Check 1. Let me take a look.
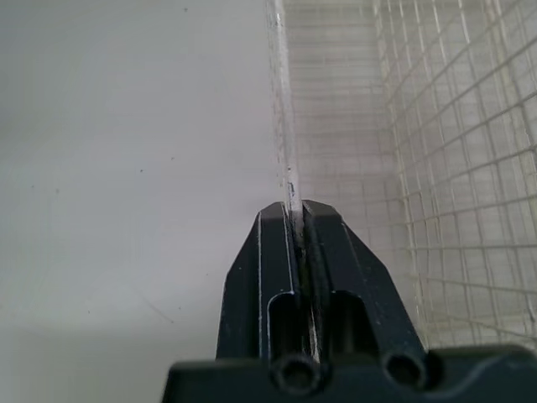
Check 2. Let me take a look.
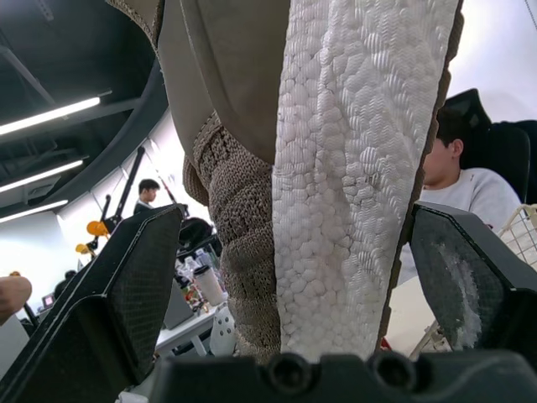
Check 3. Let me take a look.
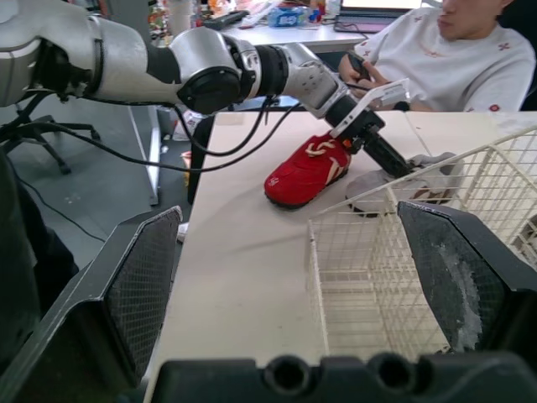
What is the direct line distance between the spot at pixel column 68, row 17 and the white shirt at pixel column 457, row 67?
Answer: about 0.914 metres
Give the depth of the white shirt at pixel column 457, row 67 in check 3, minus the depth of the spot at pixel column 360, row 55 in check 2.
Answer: 0.778 metres
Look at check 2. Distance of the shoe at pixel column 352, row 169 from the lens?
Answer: about 0.088 metres
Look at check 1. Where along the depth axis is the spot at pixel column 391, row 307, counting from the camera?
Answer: about 0.060 metres
